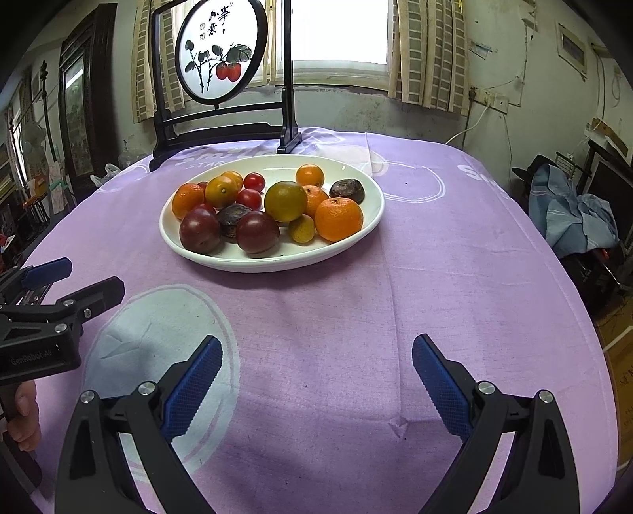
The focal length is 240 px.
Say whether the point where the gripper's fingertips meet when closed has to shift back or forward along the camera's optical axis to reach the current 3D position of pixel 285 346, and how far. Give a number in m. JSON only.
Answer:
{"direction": "forward", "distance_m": 0.032}

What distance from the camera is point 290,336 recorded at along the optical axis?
0.548 ft

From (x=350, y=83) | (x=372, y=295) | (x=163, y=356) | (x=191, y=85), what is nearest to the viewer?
(x=163, y=356)

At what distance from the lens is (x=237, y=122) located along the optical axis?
100.1 cm

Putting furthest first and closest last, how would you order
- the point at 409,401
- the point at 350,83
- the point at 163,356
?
the point at 350,83, the point at 163,356, the point at 409,401

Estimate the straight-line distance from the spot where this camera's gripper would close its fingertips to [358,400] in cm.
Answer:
5.0

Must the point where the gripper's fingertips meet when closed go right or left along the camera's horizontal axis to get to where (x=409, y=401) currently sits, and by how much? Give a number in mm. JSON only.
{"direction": "right", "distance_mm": 56}

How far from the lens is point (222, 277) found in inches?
8.12

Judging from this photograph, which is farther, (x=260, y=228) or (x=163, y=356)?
(x=260, y=228)

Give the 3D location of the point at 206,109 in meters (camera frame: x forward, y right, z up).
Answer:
(0.948, -0.567, 0.813)

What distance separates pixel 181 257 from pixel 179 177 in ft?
0.818

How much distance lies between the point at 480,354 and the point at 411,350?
59mm

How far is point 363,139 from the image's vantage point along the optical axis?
0.482m

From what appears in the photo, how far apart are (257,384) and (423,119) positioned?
45.42 inches

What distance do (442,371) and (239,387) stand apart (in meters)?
0.120

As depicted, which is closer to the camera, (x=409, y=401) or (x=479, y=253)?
(x=409, y=401)

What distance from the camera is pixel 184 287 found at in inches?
7.77

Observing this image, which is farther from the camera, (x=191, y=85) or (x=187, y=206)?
(x=191, y=85)

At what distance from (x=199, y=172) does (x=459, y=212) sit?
0.430m

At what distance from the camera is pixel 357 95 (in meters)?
0.854

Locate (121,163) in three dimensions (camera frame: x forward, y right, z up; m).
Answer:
(1.085, -1.274, 0.687)

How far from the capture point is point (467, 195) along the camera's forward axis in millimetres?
318

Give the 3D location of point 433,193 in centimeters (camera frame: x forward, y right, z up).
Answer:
(31.9, 17.0, 11.3)

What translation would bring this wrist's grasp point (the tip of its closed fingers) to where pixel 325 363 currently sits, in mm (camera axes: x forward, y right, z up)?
(23, 4, -26)

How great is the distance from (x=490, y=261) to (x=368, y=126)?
97.0 cm

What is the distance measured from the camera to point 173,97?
0.818m

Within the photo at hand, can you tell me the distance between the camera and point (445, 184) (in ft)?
1.115
